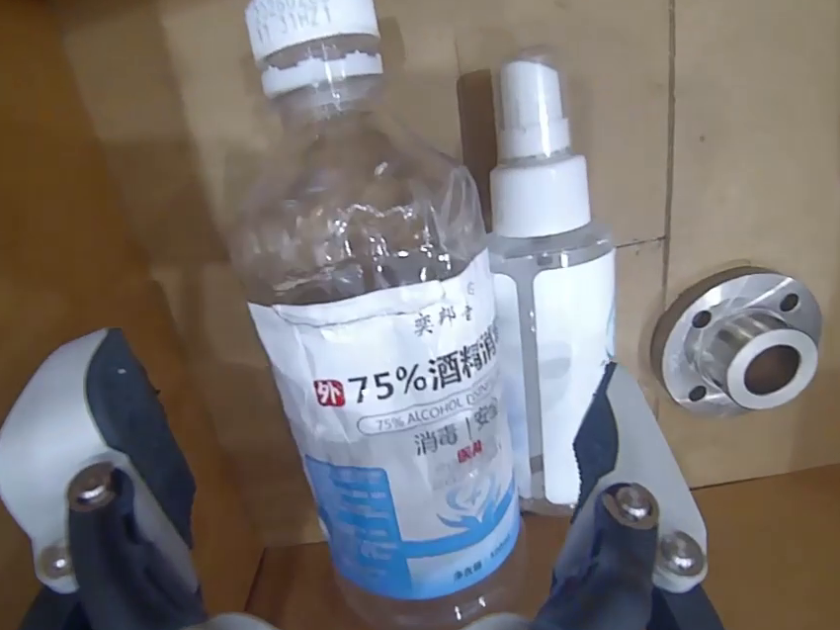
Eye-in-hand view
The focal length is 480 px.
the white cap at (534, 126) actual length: 1in
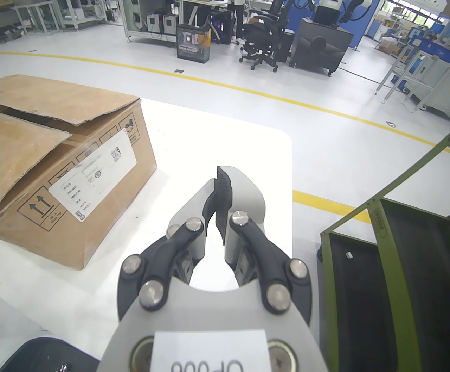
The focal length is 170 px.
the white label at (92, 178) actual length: 5in
